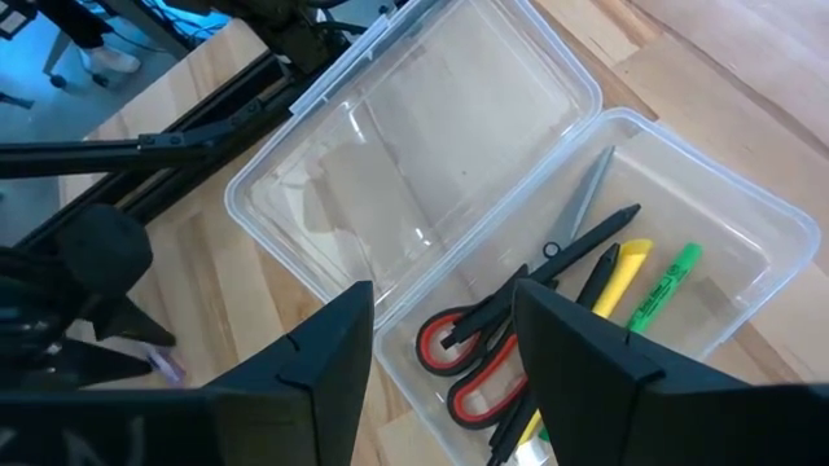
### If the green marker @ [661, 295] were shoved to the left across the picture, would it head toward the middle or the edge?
the middle

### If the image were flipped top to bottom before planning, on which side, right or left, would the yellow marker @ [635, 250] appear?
right

